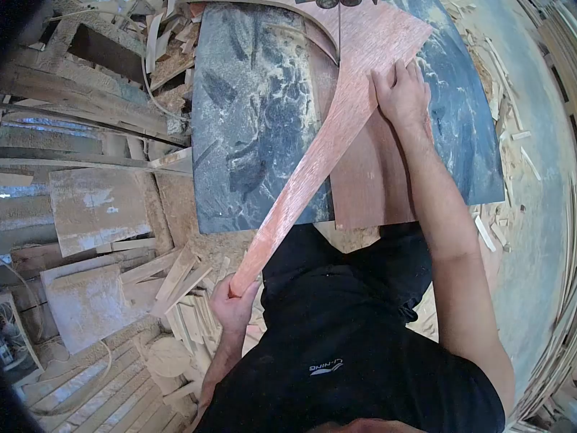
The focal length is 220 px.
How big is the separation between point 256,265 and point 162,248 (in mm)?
1092

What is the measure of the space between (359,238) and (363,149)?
75.0cm

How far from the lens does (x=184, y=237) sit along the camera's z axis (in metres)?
1.218

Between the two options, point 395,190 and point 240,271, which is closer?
point 395,190

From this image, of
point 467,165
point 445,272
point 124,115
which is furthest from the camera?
point 124,115

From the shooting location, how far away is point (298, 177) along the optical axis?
379mm

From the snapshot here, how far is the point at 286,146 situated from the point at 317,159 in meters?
0.077

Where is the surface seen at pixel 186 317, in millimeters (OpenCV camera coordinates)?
(-630, 602, 1150)

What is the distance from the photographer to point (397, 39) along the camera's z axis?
305mm

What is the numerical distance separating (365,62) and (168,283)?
1.335 m

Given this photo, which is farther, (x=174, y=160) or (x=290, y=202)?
(x=174, y=160)

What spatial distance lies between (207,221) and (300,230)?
10.58 inches

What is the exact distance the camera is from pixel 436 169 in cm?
27.8

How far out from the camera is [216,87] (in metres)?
0.430

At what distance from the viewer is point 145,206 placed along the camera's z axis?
1164 millimetres

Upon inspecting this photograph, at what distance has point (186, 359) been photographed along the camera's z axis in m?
1.248

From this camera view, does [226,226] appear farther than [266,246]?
Yes

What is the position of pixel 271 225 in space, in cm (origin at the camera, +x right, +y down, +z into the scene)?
(-3.0, 1.6, 39.7)

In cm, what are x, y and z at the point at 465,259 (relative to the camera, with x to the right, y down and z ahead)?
(24.4, 6.0, 23.3)

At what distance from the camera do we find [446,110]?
330 millimetres

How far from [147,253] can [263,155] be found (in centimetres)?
116.8

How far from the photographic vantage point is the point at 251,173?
0.429m

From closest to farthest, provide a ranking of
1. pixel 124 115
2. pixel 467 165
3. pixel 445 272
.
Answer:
1. pixel 445 272
2. pixel 467 165
3. pixel 124 115
